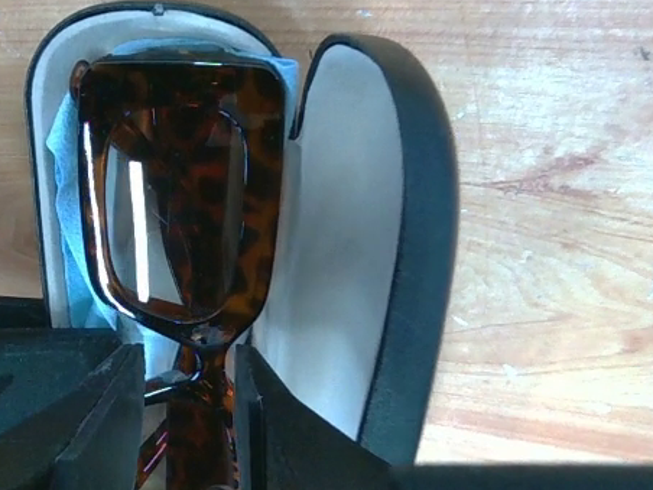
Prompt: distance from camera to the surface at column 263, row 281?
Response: About 144 mm

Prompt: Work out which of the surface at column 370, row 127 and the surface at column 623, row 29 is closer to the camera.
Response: The surface at column 370, row 127

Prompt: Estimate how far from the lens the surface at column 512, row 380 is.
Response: About 185 mm

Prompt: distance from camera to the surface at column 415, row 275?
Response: About 101 mm

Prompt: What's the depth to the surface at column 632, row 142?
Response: About 155 mm

